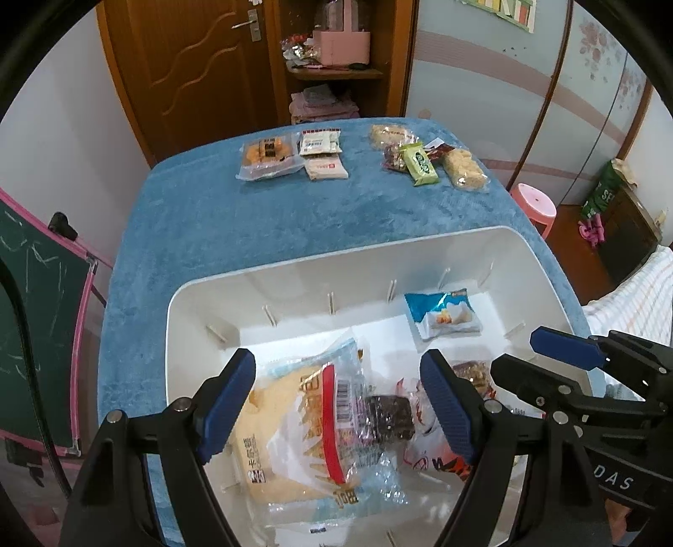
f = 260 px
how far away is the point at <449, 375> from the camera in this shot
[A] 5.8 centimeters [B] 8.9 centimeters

B

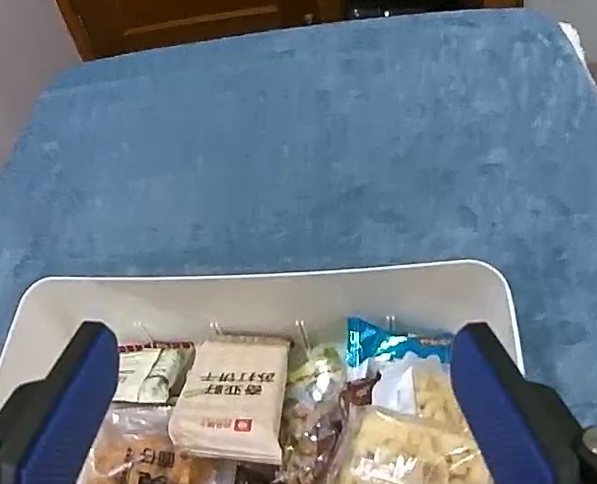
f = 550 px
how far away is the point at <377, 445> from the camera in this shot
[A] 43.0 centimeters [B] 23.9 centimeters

B

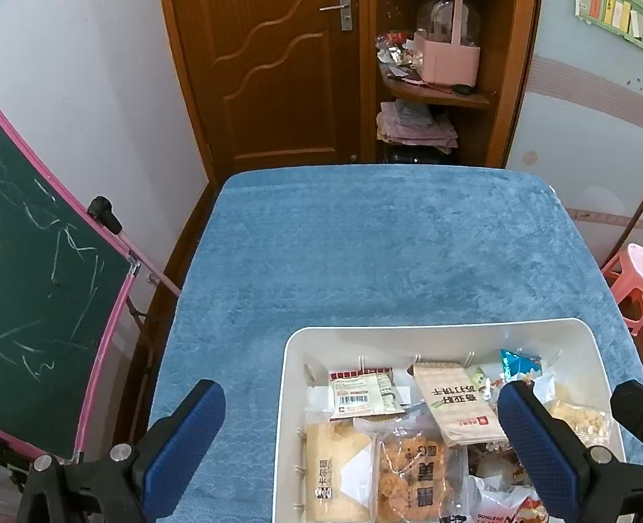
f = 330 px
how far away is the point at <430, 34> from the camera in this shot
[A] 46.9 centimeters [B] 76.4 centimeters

B

